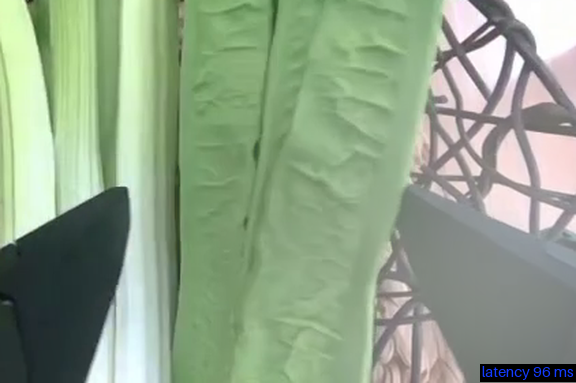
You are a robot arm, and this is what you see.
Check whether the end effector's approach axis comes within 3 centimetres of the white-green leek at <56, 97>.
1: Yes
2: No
2
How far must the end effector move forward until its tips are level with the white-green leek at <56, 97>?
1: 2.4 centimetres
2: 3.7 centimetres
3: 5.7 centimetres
1
